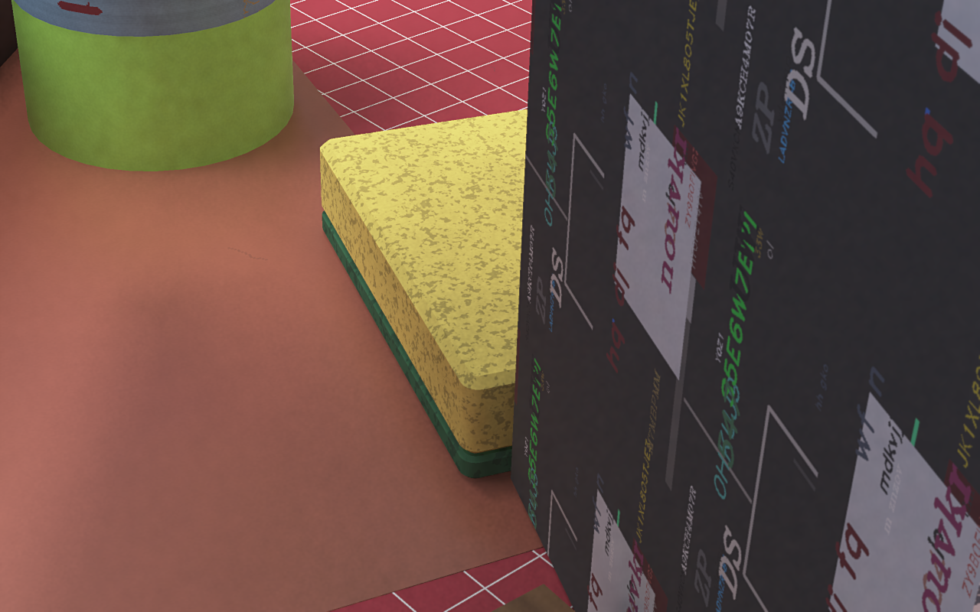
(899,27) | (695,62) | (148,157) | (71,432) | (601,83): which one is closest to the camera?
(899,27)

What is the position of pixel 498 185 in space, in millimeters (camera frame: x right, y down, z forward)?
(2, -29, 412)

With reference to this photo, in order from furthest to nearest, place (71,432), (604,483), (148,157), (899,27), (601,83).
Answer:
(148,157), (71,432), (604,483), (601,83), (899,27)

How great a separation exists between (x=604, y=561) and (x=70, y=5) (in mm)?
224

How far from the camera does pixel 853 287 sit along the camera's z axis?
0.198 metres

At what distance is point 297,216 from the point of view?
0.448 metres

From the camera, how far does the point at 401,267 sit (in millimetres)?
381

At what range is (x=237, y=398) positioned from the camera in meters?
0.381

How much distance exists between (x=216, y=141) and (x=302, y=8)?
105mm

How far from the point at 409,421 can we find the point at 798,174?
0.599 ft

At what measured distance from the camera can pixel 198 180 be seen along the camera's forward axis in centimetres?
46.1

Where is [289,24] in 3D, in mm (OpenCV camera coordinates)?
(-56, -80, 482)

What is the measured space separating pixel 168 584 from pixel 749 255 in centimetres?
15.6

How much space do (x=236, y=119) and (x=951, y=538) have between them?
316 millimetres

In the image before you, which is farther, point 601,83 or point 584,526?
point 584,526

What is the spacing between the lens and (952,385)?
0.589ft

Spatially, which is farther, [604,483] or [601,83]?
[604,483]

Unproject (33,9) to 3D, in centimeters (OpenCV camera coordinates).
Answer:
(-12.0, -7.8, 44.9)

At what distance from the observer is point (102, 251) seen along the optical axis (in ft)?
1.413

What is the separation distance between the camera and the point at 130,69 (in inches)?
17.63

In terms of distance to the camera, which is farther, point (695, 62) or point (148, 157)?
point (148, 157)

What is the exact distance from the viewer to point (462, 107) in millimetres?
502
